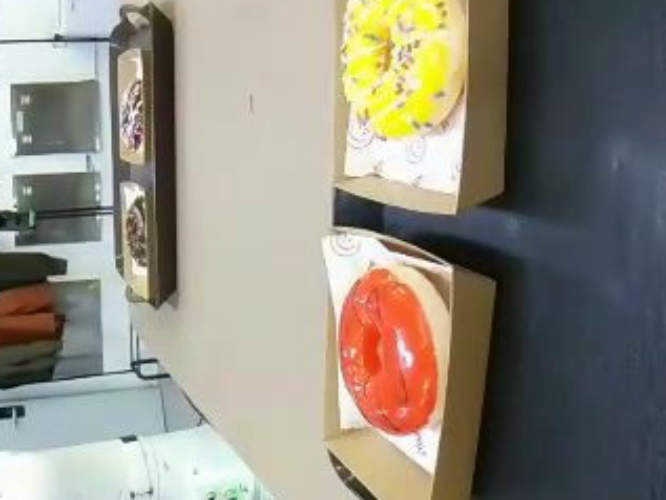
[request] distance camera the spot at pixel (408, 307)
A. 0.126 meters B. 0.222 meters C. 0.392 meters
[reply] C
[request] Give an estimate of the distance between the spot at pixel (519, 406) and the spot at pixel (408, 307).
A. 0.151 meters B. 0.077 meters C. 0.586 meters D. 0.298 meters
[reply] B
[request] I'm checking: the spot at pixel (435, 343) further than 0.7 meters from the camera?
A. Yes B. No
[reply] B
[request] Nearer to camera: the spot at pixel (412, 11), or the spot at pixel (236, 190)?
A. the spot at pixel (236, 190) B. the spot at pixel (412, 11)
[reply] B
